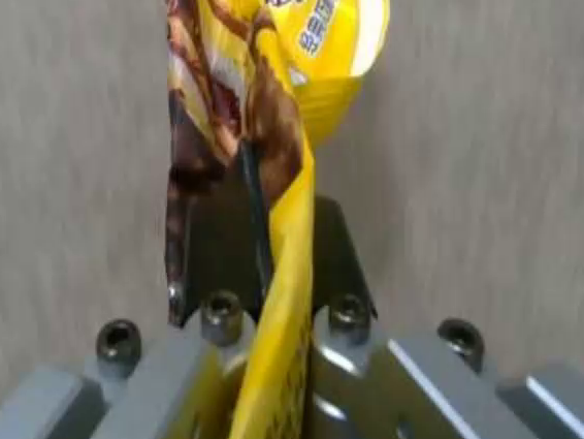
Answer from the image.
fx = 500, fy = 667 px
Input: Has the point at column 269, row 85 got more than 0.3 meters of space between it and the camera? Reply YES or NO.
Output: NO
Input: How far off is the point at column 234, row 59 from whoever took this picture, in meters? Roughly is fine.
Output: 0.13 meters
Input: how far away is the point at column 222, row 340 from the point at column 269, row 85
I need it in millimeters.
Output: 52 millimeters
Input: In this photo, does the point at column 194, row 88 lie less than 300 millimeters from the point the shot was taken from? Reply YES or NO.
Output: YES
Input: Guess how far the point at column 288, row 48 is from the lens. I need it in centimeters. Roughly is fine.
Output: 13 centimeters
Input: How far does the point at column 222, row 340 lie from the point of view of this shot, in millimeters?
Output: 93 millimeters
